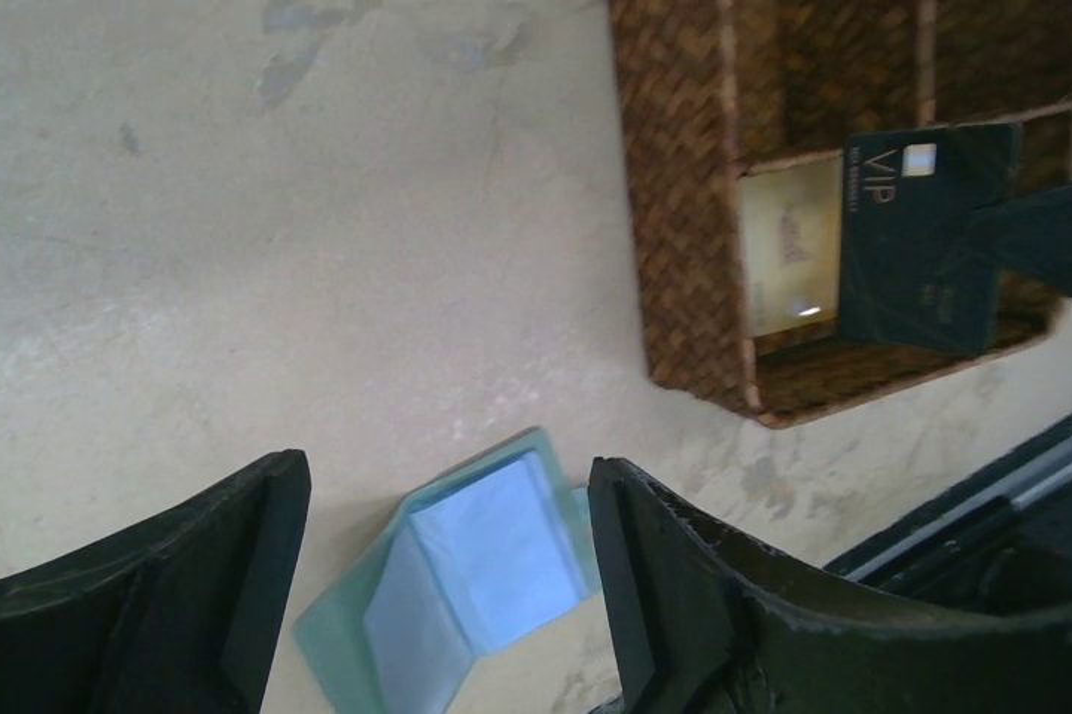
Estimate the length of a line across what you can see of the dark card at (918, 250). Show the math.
Physical span ≈ 8.1 cm
Edge pixels: (906, 344), (934, 129)
Apparent span = √((934 − 906)² + (344 − 129)²) = 217 px
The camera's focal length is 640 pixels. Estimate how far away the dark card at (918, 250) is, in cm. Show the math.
Distance from the camera = focal length × physical span / apparent span = 640 × 8.1 / 217 = 23.9 cm
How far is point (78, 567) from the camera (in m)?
0.080
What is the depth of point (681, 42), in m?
0.249
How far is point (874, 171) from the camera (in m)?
0.248
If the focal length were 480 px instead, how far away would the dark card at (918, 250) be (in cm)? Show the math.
Distance from the camera = focal length × physical span / apparent span = 480 × 8.1 / 217 = 17.9 cm
